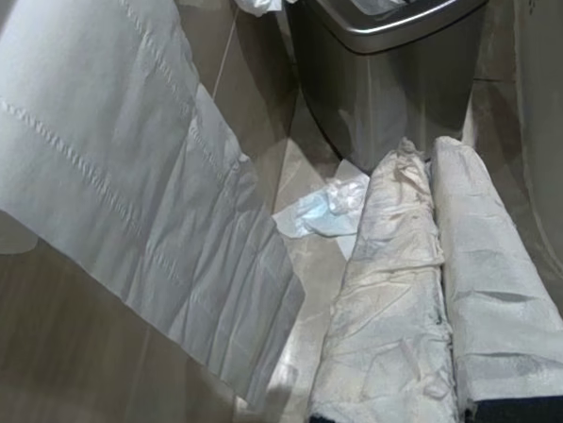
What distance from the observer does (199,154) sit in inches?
10.12

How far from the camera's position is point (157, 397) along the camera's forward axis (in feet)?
1.659

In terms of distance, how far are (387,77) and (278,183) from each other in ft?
0.811

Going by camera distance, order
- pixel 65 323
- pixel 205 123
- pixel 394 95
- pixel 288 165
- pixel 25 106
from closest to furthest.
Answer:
pixel 25 106 → pixel 205 123 → pixel 65 323 → pixel 394 95 → pixel 288 165

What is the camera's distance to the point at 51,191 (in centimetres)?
17.6

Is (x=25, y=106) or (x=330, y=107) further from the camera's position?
(x=330, y=107)

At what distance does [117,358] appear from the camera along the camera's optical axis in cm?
43.8

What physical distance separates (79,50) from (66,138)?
0.97 inches

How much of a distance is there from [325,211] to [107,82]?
0.612 metres

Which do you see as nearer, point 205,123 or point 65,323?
point 205,123

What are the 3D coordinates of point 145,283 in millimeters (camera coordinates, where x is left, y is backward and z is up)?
(49, -238, -27)

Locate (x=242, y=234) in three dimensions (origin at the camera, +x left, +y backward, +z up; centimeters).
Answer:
(1.8, -32.0, -1.2)

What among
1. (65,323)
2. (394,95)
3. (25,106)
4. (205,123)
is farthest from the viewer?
(394,95)

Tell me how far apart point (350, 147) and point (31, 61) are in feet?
2.081

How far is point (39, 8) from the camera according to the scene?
169 millimetres

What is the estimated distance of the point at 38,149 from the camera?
0.170m

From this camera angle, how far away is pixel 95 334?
40.7 centimetres

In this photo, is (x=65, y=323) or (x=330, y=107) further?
(x=330, y=107)

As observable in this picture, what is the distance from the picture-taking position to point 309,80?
0.738m

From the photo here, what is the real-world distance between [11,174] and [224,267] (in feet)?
0.506

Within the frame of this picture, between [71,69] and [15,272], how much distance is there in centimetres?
18.0

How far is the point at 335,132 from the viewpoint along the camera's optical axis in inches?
30.84

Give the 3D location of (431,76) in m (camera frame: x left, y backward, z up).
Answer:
(-0.162, -0.638, 0.143)
